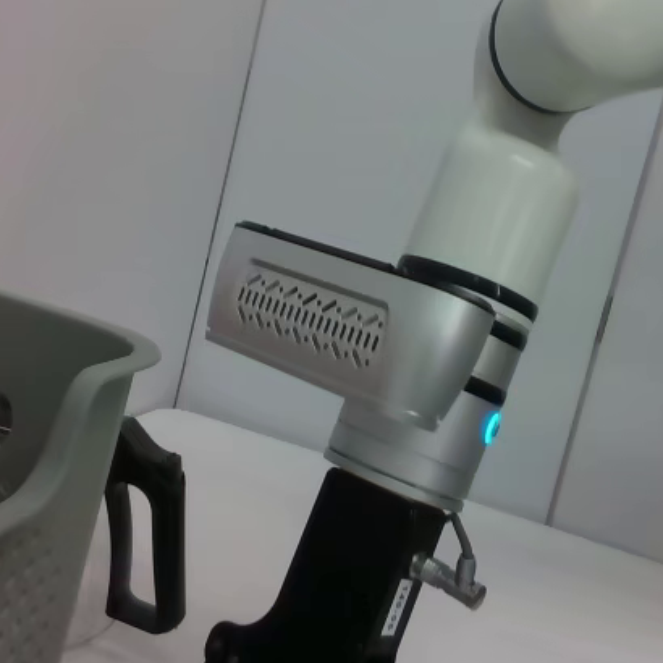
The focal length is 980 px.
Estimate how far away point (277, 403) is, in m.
0.987
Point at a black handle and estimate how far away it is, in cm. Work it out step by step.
Position in the image: (141, 466)
Opposite edges: (145, 430), (145, 629)
Apparent size = 629 − 430 = 199 px
Real size ≈ 10.4 cm
Depth = focal length × real size ÷ apparent size = 980 × 10.4 ÷ 199 = 51.2 cm
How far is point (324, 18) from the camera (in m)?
0.963
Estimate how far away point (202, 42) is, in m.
0.881
